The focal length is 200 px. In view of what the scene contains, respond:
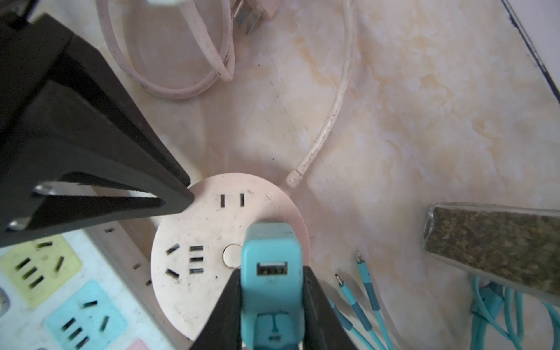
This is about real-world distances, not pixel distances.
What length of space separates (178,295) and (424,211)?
19.9 centimetres

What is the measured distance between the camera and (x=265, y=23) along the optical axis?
17.4 cm

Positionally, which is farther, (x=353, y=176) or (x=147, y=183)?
(x=353, y=176)

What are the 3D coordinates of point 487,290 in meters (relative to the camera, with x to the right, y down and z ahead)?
(0.179, 0.097, 0.163)

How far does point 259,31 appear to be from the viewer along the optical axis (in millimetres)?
173

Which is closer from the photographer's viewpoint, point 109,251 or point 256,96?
point 109,251

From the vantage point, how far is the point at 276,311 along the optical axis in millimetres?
77

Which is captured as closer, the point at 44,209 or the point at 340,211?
the point at 44,209

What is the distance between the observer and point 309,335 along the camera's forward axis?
0.234ft

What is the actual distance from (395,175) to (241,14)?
0.620 ft

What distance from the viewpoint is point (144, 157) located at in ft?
0.289

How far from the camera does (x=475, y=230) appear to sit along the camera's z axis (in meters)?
0.131

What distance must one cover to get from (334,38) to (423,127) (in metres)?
0.111

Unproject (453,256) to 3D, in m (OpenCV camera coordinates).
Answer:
(0.129, 0.060, 0.139)

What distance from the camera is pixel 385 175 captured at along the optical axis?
0.171 meters

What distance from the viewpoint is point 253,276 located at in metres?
0.079

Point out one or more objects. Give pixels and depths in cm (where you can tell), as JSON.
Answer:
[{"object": "socket hub", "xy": [212, 242], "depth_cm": 12.4}, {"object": "glossy cream tabletop", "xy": [424, 121], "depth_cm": 18.0}, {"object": "plug", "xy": [271, 263], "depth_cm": 8.0}, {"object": "grubby pinkish cord", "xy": [330, 121]}]

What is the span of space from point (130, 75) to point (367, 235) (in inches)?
8.97
